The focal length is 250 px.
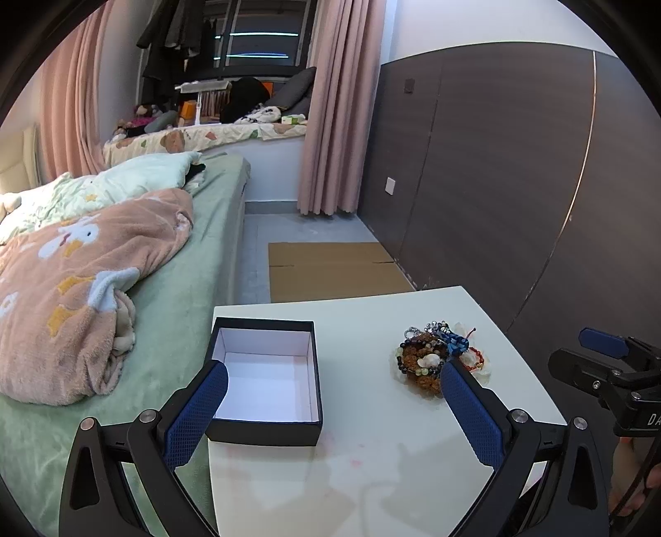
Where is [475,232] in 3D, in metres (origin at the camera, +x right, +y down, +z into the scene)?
(0.525, -0.201, 0.810)

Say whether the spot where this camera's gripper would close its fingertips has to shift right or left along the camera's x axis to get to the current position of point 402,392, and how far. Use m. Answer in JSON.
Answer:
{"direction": "right", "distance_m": 0.083}

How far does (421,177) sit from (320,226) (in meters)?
0.78

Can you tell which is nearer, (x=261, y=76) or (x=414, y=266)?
(x=414, y=266)

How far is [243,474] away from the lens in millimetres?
175

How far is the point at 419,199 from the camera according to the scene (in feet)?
3.72

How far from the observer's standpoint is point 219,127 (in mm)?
1302

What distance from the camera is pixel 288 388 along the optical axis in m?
0.26

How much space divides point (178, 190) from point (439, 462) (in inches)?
30.00

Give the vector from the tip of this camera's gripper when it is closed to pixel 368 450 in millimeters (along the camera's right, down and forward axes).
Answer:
(36, 127, 83)

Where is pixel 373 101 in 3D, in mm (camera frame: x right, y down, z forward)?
(275, -1242, 1352)

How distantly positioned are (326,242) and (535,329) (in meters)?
1.19

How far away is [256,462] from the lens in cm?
18.8

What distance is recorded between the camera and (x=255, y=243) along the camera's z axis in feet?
4.61

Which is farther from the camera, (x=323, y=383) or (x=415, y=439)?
(x=323, y=383)

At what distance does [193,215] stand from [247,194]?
3.963 feet

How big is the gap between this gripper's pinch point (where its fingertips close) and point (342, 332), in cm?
21.4

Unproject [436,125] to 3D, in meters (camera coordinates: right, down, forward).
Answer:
(0.473, -0.730, 0.908)

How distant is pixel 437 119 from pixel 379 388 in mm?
1157

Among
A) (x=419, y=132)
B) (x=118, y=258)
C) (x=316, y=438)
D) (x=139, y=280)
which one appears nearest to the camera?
(x=316, y=438)

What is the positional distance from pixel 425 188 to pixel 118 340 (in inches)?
48.20

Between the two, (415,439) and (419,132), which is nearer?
(415,439)

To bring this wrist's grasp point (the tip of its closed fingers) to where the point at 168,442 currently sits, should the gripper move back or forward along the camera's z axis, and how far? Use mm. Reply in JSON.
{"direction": "back", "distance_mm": 77}

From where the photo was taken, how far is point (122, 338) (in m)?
0.24

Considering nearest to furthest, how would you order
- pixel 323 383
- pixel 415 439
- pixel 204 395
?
pixel 204 395 < pixel 415 439 < pixel 323 383

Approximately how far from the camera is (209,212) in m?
0.62

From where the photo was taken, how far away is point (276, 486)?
0.17 meters
